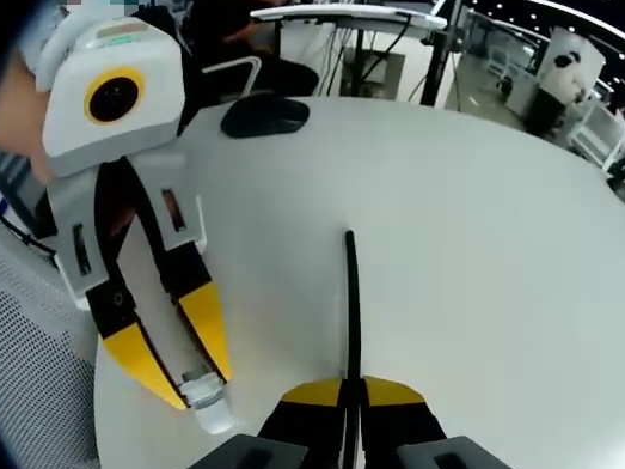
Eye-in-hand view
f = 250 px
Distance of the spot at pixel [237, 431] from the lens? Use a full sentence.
In this image, the depth of the spot at pixel [237, 431] is roughly 0.097 meters.
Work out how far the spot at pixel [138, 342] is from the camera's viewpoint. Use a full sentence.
Seen from the camera, the spot at pixel [138, 342] lies at a depth of 0.084 meters.
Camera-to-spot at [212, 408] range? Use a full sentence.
The camera is separated from the spot at [212, 408] by 0.093 meters.
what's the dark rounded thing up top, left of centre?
It looks like a black computer mouse.
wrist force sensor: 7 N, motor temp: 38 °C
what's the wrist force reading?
7 N
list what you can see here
two grippers, thin black rod, small clear-whitish piece, black mouse, white tables, chairs
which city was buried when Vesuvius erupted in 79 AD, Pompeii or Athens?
Pompeii
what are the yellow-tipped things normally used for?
They're used for gripping and holding small objects.
